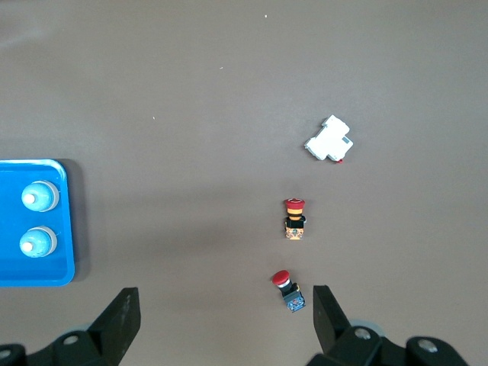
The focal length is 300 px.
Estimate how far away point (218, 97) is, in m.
0.582
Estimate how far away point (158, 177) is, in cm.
60.4
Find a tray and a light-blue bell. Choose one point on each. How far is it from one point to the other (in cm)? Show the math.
Tray: pixel (53, 270), depth ≈ 63.0 cm
Light-blue bell: pixel (40, 194), depth ≈ 57.6 cm
Difference across the image ≈ 16.5 cm
Depth difference = 63.0 - 57.6 = 5.4 cm
Straight-line distance = √(difference across the image² + depth difference²) = √(16.5² + 5.4²) = 17.4 cm
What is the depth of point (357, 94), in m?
0.571
